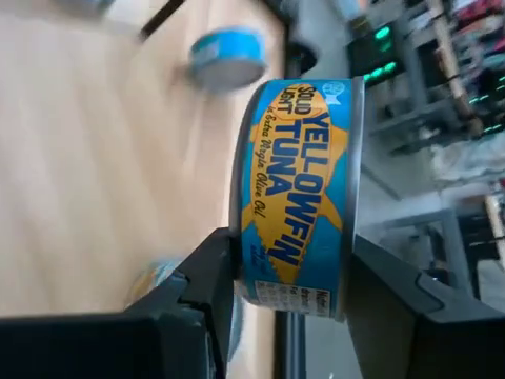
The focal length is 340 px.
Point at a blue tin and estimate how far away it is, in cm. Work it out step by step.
Position in the image: (227, 64)
Edges: (190, 59), (264, 59)
Apparent size = 264 - 190 = 74 px
Physical size ≈ 8.3 cm
Distance from the camera = focal length * physical size / apparent size = 340 * 8.3 / 74 = 38.1 cm
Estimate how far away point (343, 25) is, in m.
3.704
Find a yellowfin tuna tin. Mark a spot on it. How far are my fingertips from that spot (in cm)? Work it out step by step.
Where the fingertips would meet: pixel (283, 246), depth ≈ 10.9 cm
Yellowfin tuna tin: pixel (296, 179), depth ≈ 9.5 cm
Forward = object depth - fingertip depth = 9.5 - 10.9 = -1.4 cm
Right of the fingertips ≈ 0.2 cm
Down from the fingertips ≈ -2.1 cm
Distance = sqrt(forward^2 + right^2 + down^2) = sqrt((-1.4)^2 + 0.2^2 + (-2.1)^2) = 2.5 cm
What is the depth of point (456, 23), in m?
3.280
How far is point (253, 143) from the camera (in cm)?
10.0
